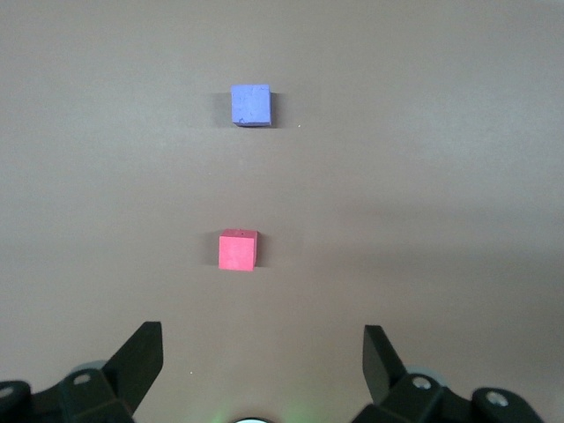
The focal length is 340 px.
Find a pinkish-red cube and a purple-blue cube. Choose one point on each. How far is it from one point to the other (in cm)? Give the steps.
Pinkish-red cube: pixel (238, 242), depth ≈ 58.6 cm
Purple-blue cube: pixel (249, 99), depth ≈ 54.7 cm
Offset in the image plane ≈ 23.4 cm
Depth offset = 58.6 − 54.7 = 3.9 cm
Distance = √(offset in the image plane² + depth offset²) = √(23.4² + 3.9²) = 23.7 cm
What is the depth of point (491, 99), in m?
0.602
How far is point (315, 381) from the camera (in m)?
0.692
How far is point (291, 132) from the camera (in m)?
0.613
